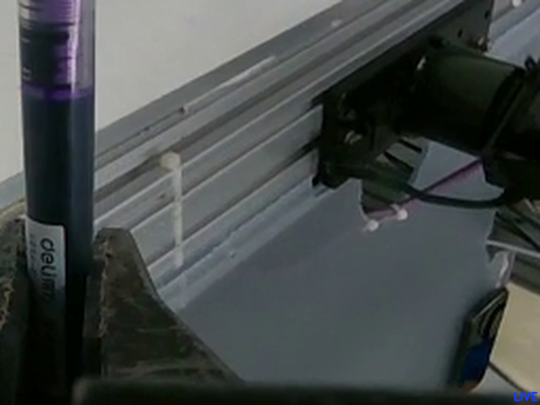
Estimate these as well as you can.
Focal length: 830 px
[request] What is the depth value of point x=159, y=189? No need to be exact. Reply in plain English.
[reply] Close to 0.40 m.
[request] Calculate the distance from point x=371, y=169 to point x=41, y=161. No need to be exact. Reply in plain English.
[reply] ~0.47 m
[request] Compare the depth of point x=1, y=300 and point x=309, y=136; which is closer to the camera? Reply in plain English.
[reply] Point x=1, y=300 is closer to the camera.
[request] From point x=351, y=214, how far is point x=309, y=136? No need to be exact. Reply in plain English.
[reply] I get 0.10 m.
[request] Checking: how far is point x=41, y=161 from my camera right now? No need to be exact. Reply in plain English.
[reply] Depth: 0.10 m.
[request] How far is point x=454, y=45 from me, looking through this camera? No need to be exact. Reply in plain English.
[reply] The depth is 0.57 m.
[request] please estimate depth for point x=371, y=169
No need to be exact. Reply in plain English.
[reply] Looks like 0.56 m.
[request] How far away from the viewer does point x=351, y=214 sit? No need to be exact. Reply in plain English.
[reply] Roughly 0.59 m.
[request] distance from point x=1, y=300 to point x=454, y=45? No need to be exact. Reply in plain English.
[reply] I'd say 0.50 m.
